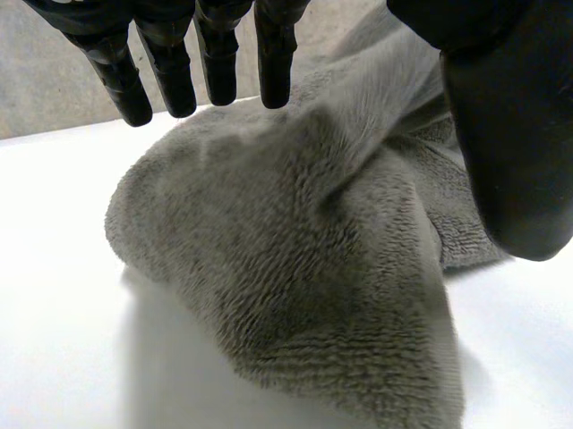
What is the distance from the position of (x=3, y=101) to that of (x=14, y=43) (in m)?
0.105

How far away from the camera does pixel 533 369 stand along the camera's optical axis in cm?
15.9

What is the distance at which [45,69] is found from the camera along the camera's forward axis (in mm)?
618

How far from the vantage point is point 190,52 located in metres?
0.655

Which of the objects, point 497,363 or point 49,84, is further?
point 49,84

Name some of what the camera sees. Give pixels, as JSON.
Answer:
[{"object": "bunched towel", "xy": [313, 268]}]

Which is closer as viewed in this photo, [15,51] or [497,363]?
[497,363]

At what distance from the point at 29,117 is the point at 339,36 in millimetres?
616

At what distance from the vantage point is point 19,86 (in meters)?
0.621

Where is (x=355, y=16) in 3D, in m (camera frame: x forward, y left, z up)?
(0.694, -0.136, 0.401)

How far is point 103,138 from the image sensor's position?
20.24 inches

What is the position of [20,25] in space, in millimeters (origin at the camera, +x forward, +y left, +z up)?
(584, 447, 322)

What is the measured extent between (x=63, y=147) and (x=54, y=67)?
0.748 feet

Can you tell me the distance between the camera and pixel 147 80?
0.660 metres

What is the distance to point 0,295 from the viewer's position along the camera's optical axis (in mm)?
204

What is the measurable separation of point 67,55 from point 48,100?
0.296 feet

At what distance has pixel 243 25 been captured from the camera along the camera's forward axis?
65.8 cm
